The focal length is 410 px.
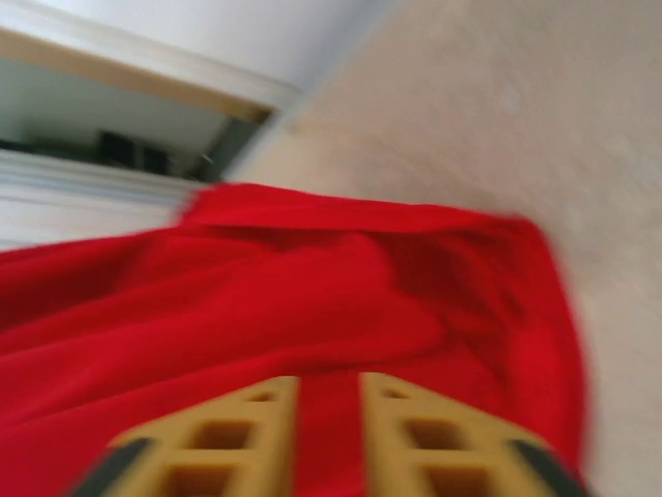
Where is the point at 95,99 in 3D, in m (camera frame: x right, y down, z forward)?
(-1.692, -1.060, 2.935)

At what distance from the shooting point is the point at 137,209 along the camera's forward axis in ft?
2.558

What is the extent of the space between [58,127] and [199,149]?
1074 mm

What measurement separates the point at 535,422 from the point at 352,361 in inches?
4.07

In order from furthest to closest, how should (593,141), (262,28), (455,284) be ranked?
(262,28), (455,284), (593,141)

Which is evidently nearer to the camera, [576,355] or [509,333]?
[576,355]

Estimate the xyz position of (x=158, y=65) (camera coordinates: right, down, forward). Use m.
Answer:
(-0.250, -0.265, 0.595)

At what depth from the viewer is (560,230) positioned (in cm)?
23.7

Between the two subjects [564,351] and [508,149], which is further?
[508,149]

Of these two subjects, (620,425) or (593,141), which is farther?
(593,141)

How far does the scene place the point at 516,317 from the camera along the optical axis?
243 millimetres

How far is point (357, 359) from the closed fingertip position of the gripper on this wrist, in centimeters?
15.1

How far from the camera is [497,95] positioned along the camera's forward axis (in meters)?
0.282

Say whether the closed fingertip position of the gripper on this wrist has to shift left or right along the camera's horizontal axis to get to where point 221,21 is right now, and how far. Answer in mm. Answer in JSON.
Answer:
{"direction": "left", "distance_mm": 140}

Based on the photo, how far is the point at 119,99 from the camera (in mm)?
2963

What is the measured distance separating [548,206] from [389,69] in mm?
218

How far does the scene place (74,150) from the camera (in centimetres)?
342.7

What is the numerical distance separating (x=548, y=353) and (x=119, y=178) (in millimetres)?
766

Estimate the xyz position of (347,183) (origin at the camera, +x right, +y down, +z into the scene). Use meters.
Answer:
(0.019, -0.066, 0.432)

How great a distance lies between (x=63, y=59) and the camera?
566 mm

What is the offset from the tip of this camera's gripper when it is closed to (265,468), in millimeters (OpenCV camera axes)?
(-10, -3, -37)

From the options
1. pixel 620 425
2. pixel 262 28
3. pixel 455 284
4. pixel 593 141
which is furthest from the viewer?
pixel 262 28

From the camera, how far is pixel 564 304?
22.8 cm

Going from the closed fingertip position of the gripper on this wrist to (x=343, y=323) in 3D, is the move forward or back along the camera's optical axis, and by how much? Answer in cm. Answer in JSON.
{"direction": "forward", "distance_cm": 15.3}

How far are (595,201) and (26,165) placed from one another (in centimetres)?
81.0

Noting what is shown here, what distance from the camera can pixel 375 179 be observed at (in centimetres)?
39.1

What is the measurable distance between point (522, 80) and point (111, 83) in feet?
1.944
